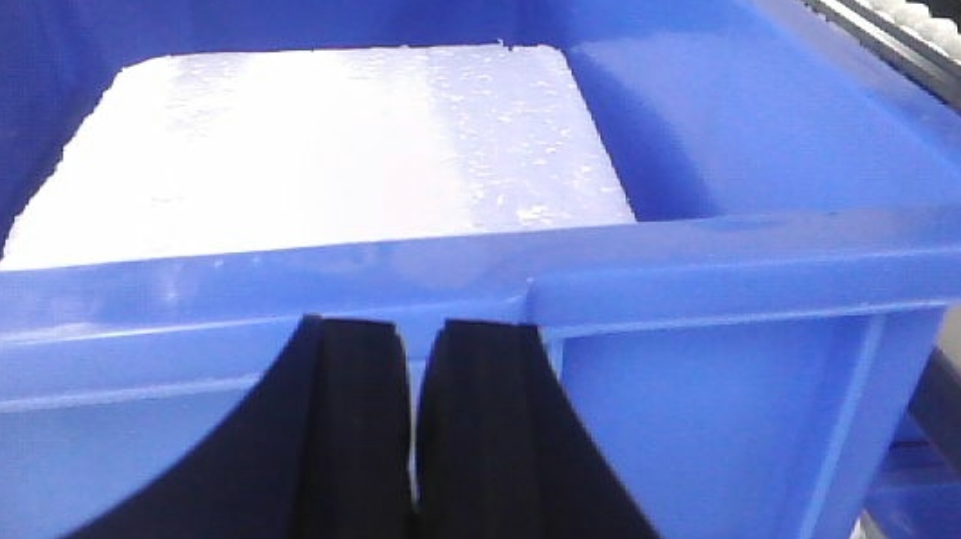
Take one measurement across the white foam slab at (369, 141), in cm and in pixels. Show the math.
Real size ~ 25.3 cm
Opposite edges: (56, 166), (595, 124)
Size in the image = sqrt((595 - 56)**2 + (166 - 124)**2) = 541 px
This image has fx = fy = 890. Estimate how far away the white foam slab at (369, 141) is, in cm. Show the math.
Distance = focal length * real size / size in the image = 890 * 25.3 / 541 = 41.6 cm
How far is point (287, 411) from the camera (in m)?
0.092
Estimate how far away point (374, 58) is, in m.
0.508
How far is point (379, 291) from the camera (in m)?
0.174
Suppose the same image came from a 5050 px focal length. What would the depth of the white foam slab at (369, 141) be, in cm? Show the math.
Distance = focal length * real size / size in the image = 5050 * 25.3 / 541 = 236.2 cm
